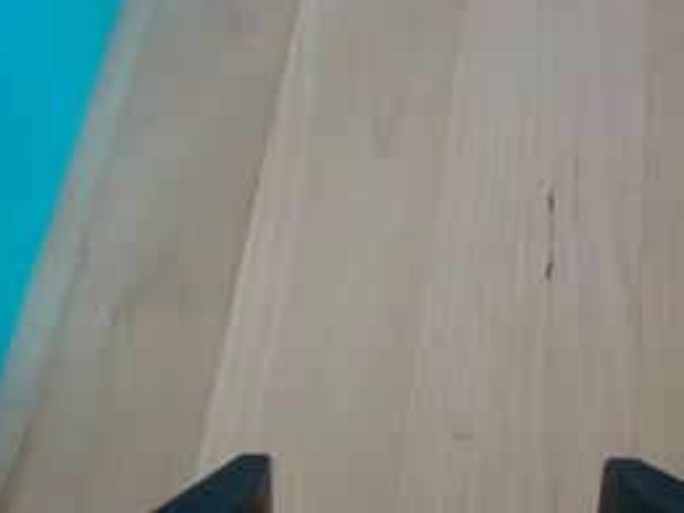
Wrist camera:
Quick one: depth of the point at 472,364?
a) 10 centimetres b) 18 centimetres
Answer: b)
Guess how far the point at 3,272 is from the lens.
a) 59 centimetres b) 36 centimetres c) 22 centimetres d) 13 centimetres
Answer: c)
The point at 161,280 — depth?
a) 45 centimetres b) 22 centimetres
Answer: b)
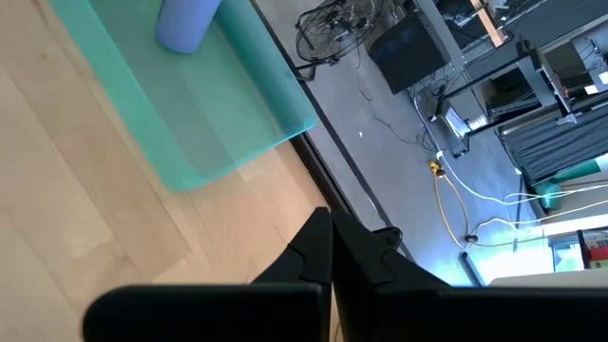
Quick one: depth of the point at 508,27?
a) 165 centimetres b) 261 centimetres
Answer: b)
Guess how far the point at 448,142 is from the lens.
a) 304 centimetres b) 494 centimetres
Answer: a)
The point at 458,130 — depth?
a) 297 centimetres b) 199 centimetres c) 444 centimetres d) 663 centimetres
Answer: a)
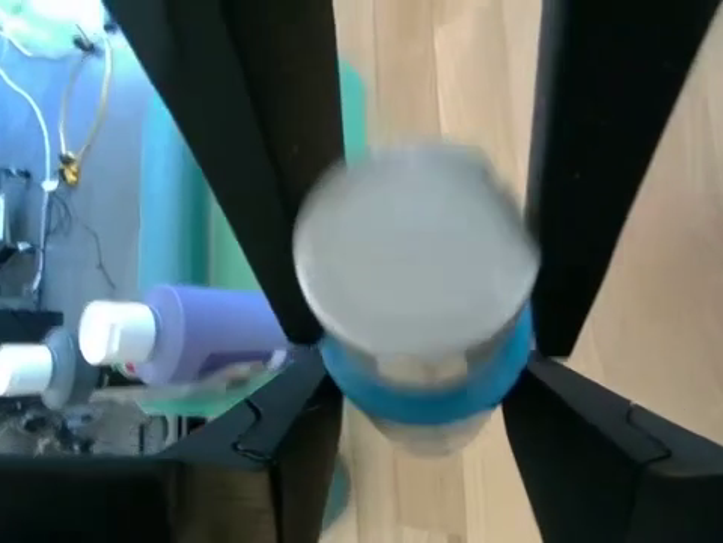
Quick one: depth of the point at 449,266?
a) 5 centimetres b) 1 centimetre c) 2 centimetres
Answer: a)
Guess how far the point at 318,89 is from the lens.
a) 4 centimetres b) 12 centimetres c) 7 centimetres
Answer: c)
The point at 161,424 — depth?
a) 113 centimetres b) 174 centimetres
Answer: b)
